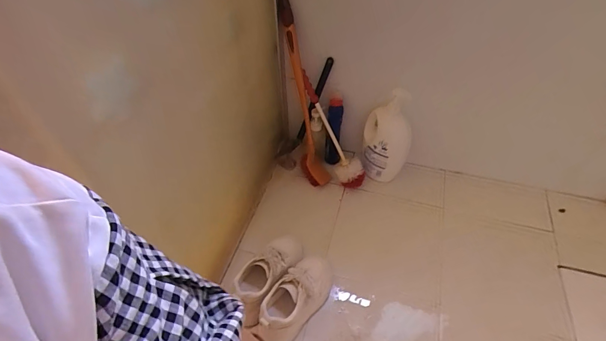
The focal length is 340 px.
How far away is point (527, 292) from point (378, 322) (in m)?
0.395

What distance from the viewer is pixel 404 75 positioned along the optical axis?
102.0 cm

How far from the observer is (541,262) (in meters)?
0.927

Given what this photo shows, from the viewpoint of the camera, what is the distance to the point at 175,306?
0.977 ft

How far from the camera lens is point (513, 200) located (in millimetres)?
1066

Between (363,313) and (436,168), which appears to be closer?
(363,313)

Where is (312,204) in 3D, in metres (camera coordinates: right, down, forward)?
(0.030, 0.108, 1.077)

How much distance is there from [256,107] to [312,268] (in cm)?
45.9

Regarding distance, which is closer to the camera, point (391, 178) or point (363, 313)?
point (363, 313)

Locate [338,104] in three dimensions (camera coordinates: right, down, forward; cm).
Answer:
(10.4, -19.5, 101.5)

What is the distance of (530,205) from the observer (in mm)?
1053

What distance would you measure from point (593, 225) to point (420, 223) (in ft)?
1.651

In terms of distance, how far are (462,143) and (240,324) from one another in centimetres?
93.7

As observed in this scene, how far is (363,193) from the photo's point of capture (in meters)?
1.074

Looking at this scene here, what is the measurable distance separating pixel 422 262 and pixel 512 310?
23.0 cm

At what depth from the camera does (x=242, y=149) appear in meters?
0.887

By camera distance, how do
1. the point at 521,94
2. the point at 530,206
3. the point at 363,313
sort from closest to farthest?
the point at 363,313
the point at 521,94
the point at 530,206

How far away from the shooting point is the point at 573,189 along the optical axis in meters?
1.056

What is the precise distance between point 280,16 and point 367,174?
0.523 meters

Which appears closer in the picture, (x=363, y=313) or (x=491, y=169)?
(x=363, y=313)

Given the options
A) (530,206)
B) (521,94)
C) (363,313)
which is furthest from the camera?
(530,206)

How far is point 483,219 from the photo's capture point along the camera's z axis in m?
1.014

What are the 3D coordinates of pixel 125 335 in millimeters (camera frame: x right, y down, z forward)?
(-126, 117, 244)
